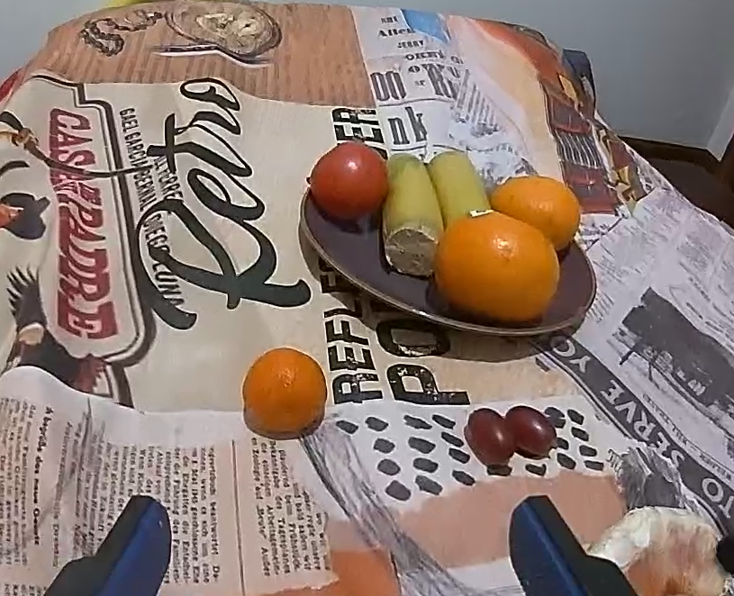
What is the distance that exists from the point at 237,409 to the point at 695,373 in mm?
285

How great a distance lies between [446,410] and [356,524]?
0.078 metres

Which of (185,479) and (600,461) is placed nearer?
(185,479)

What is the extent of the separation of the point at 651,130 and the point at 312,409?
6.855 ft

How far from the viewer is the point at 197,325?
0.278 m

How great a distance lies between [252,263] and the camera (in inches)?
12.45

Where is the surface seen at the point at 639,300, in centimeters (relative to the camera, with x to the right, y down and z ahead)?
(19.3, -0.2, 36.0)

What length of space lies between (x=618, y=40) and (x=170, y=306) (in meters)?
1.764

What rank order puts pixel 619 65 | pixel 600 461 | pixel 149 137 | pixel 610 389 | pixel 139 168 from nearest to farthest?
pixel 600 461
pixel 610 389
pixel 139 168
pixel 149 137
pixel 619 65

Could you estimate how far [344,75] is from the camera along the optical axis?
534mm

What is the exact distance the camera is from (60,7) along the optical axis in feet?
3.367

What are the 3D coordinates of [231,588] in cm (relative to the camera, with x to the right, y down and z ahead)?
(-5.0, 10.7, 18.0)

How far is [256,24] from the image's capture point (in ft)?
1.817

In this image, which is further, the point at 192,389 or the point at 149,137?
the point at 149,137

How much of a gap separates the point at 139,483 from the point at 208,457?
3.3 centimetres

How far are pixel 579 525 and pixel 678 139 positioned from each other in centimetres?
219.6

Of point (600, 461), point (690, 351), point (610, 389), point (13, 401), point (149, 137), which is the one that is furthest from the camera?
point (149, 137)

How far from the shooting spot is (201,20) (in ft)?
1.724

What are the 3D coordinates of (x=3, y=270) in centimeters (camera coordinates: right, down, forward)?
(-20.3, -2.1, 26.3)

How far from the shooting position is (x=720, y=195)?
1.862 meters

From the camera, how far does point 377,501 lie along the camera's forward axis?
0.724 feet

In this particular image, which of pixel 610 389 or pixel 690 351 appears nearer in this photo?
pixel 610 389

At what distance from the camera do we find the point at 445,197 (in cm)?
35.5
